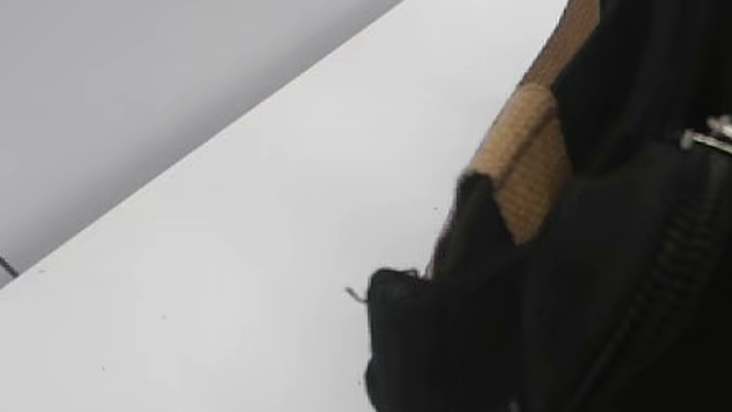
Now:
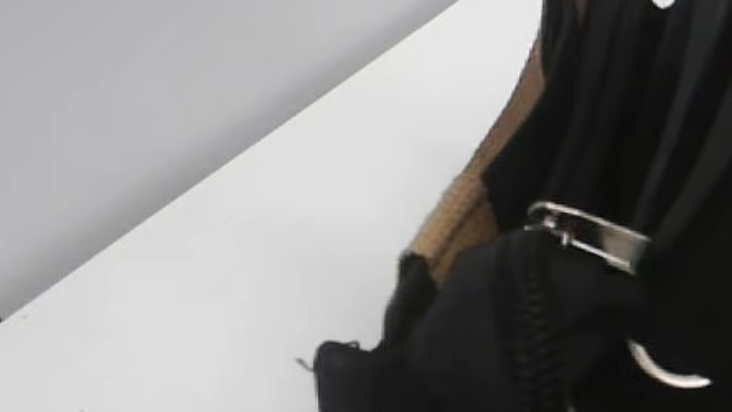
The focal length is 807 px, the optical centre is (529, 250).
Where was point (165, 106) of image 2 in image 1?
[181, 52]
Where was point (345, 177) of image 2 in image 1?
[371, 124]
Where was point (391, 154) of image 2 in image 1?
[419, 100]
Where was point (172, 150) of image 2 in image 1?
[189, 100]
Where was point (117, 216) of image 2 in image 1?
[134, 169]
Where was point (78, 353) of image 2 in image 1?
[96, 307]
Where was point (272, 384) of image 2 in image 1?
[300, 339]
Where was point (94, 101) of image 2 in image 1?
[107, 45]
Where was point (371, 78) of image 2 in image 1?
[396, 21]
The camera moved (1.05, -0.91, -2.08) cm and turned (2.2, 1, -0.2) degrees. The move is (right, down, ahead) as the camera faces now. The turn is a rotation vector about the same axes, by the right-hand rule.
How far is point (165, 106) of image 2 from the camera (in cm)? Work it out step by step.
In image 1: (181, 52)
Lens distortion: small
Without the rotation = (181, 52) rotated by (-2.2, -1, 0.2) degrees = (168, 82)
Parallax in y = 82 - 106 = -24 px
Pixels from centre = 82 - 250 = -168 px
Depth = (focal length * move down - pixels from centre * move ahead) / parallax = (807 * (-0.91) - (-168) * (-2.08)) / (-24) = (-734.37 - 349.44) / (-24) = -1083.81 / (-24) = 45.2 cm
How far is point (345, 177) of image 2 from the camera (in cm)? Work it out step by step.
In image 1: (371, 124)
Lens distortion: small
Without the rotation = (371, 124) rotated by (-2.2, -1, 0.2) degrees = (358, 155)
Parallax in y = 155 - 177 = -22 px
Pixels from centre = 155 - 250 = -95 px
Depth = (focal length * move down - pixels from centre * move ahead) / parallax = (807 * (-0.91) - (-95) * (-2.08)) / (-22) = (-734.37 - 197.6) / (-22) = -931.97 / (-22) = 42.4 cm
